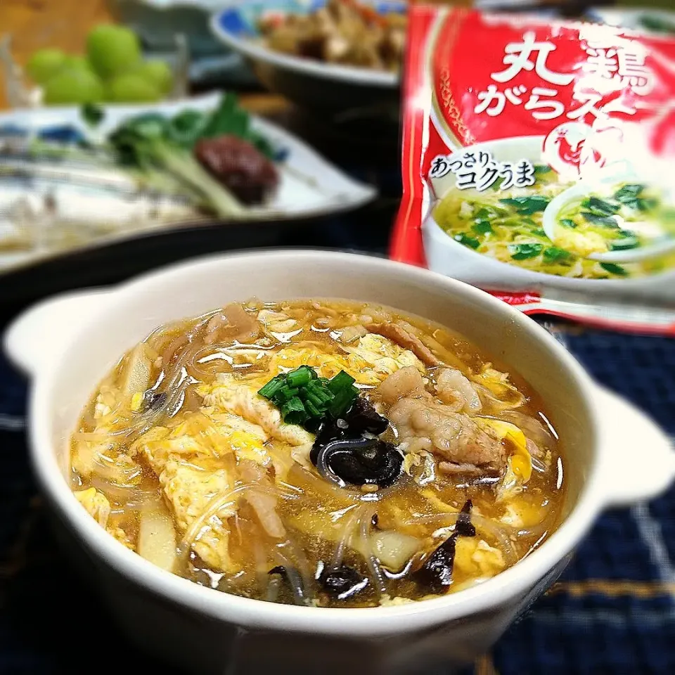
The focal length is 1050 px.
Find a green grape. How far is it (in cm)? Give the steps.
Pixel: (73, 88)
Edge pixels: (44, 89), (103, 86)
Apparent size = √((103 − 44)² + (89 − 86)²) = 59 px
Real size ≈ 3.1 cm
Distance = focal length × real size / apparent size = 1050 × 3.1 / 59 = 55.2 cm
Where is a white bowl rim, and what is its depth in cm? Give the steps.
Pixel: (324, 616)
Edge pixels: (46, 489), (598, 502)
Apparent size = √((598 − 46)² + (502 − 489)²) = 552 px
Real size ≈ 12.6 cm
Distance = focal length × real size / apparent size = 1050 × 12.6 / 552 = 24.0 cm
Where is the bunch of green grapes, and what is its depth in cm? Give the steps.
Pixel: (100, 71)
Edge pixels: (27, 71), (169, 71)
Apparent size = 169 − 27 = 142 px
Real size ≈ 7.8 cm
Distance = focal length × real size / apparent size = 1050 × 7.8 / 142 = 57.7 cm
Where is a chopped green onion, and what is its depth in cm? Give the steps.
Pixel: (310, 396)
Edge pixels: (261, 395), (358, 395)
Apparent size = 358 − 261 = 97 px
Real size ≈ 2.4 cm
Distance = focal length × real size / apparent size = 1050 × 2.4 / 97 = 26.0 cm
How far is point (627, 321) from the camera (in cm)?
24.9
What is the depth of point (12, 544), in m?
0.32
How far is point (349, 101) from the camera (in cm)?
52.6
